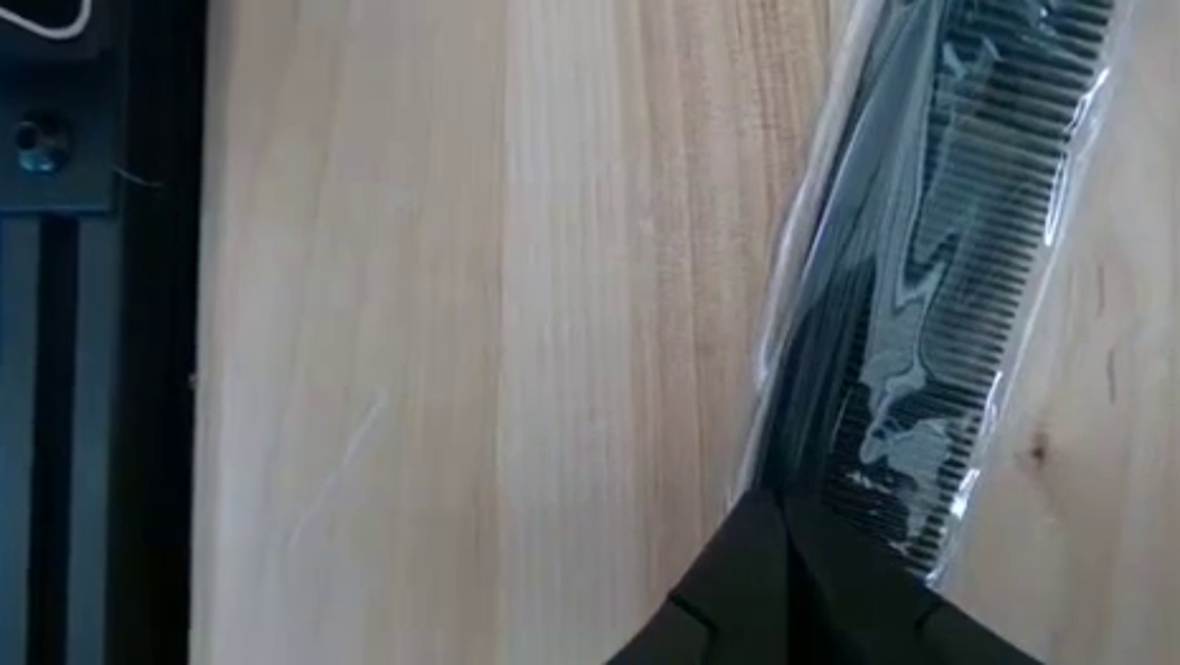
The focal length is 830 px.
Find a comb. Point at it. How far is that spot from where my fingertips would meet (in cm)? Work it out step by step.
Where the fingertips would meet: at (786, 532), depth ≈ 10.9 cm
Comb: at (983, 62), depth ≈ 10.4 cm
Ahead = object depth − fingertip depth = 10.4 − 10.9 = -0.5 cm
Right of the fingertips ≈ 2.5 cm
Down from the fingertips ≈ -6.0 cm
Straight-line distance = √(ahead² + right² + down²) = √((-0.5)² + 2.5² + (-6.0)²) = 6.5 cm
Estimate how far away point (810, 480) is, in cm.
10.6
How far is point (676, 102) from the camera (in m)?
0.11
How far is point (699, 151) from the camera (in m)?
0.11
